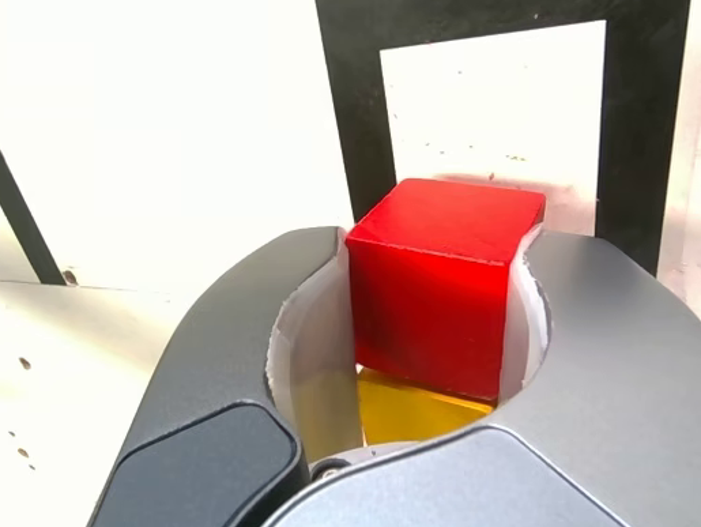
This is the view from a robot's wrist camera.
Prompt: Is the camera more than 0.2 metres away from the red cube?
Response: nope

